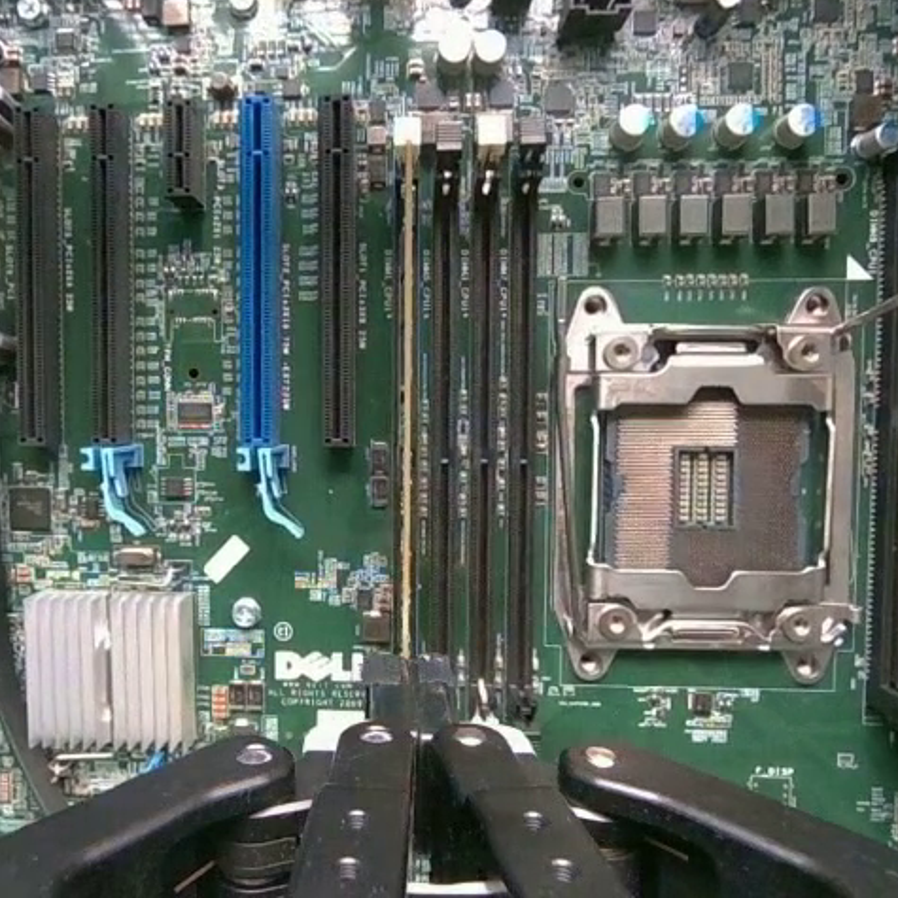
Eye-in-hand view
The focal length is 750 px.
To crop the heatsink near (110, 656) out of the photo while keeping the CPU socket, which edge should you trim from: bottom or top?
Bottom.

Which direction word would guide someone correctly about where the heatsink is relative to the CPU socket, right or left?
Left.

If the heatsink were mistakenly moved to exactly where the blue connector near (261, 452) is, would it shift to the left or right?
Right.

Which way in the image would the CPU socket need to slide to cover the blue connector, right or left?
Left.

